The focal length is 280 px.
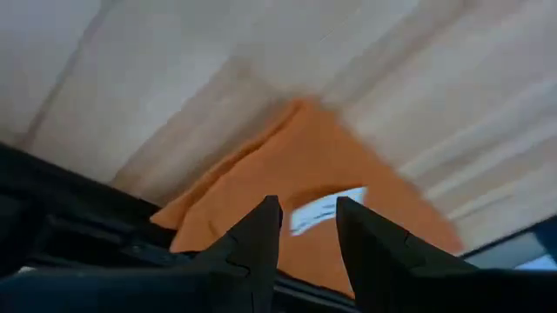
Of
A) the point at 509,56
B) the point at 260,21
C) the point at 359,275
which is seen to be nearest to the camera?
the point at 359,275

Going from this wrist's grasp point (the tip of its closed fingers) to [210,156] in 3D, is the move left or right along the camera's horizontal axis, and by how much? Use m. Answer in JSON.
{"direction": "left", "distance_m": 0.048}

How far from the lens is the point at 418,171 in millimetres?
185

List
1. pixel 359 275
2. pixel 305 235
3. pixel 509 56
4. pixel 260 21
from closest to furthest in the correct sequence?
pixel 359 275
pixel 260 21
pixel 509 56
pixel 305 235

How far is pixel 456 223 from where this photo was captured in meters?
0.245

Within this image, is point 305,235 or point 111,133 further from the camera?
point 305,235

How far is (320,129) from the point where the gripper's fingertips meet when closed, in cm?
5.0

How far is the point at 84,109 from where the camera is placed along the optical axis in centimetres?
12.4

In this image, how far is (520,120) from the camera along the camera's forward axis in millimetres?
161

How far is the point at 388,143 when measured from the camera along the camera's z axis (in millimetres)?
162

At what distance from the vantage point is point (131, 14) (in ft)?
0.327

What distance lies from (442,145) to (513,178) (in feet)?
0.277

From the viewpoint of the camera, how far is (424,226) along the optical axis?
23.6cm

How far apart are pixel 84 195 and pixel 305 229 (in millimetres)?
134

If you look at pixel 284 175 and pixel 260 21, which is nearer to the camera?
pixel 260 21

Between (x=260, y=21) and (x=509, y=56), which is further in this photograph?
(x=509, y=56)

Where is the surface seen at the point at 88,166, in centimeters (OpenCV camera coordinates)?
(-10.2, 0.4, 14.8)

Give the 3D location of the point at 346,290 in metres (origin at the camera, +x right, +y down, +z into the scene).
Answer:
(0.071, 0.141, 0.299)

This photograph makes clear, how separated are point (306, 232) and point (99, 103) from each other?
0.147 meters

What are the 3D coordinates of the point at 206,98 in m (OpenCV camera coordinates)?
(-0.033, -0.027, 0.128)

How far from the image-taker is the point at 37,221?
0.396 feet

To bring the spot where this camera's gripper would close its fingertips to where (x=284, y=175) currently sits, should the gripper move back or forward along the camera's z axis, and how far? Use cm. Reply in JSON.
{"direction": "forward", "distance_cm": 5.2}

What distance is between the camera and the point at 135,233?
159 mm

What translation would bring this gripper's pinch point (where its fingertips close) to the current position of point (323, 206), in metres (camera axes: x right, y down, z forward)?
(0.017, 0.012, 0.072)

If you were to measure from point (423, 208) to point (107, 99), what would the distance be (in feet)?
0.715

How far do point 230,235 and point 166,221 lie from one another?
0.111 metres

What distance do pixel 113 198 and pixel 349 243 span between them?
0.433ft
